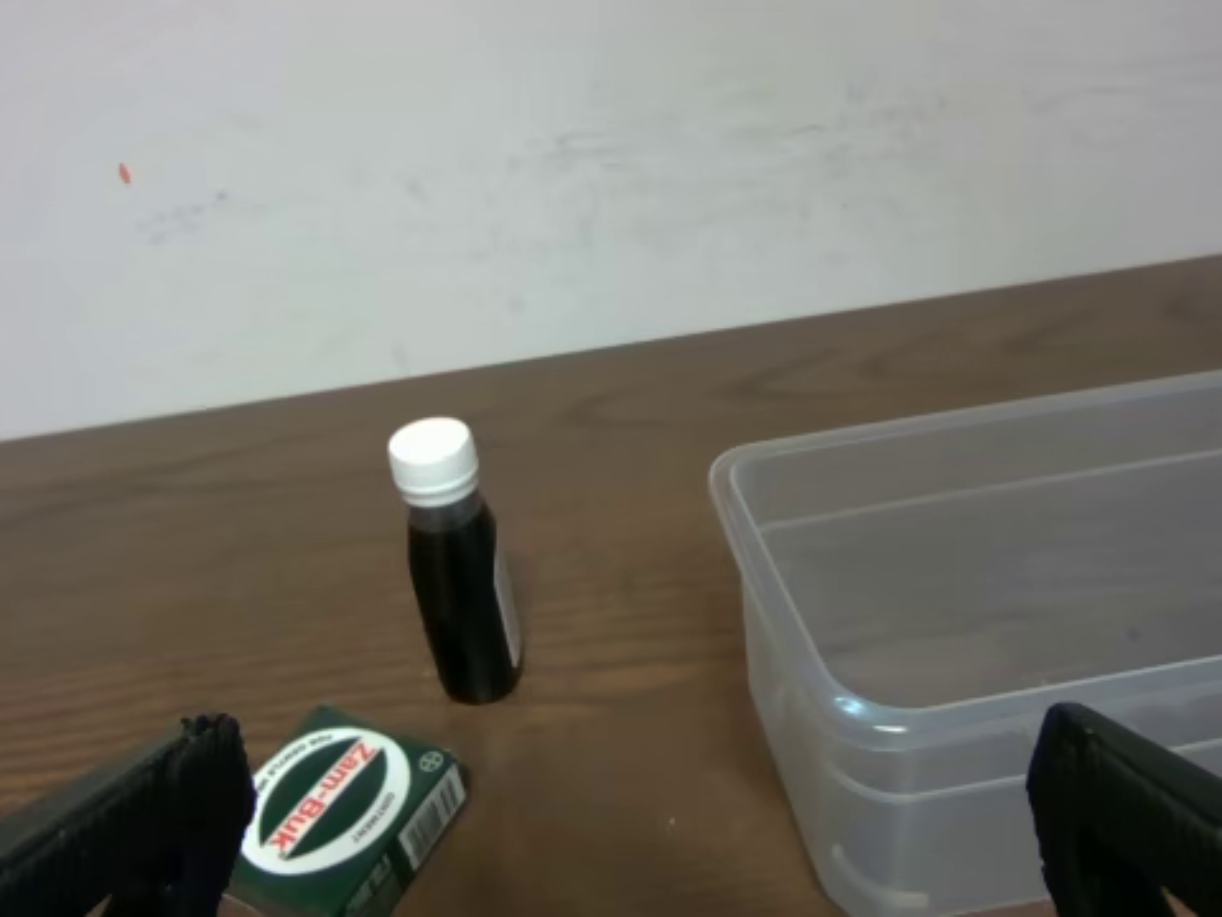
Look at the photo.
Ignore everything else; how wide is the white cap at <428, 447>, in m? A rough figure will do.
roughly 0.03 metres
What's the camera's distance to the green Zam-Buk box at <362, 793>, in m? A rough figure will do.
Approximately 0.28 metres.
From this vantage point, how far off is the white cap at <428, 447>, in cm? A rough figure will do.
The camera is 30 centimetres from the white cap at <428, 447>.
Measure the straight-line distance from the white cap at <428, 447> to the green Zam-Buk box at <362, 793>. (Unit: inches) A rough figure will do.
Roughly 5 inches.
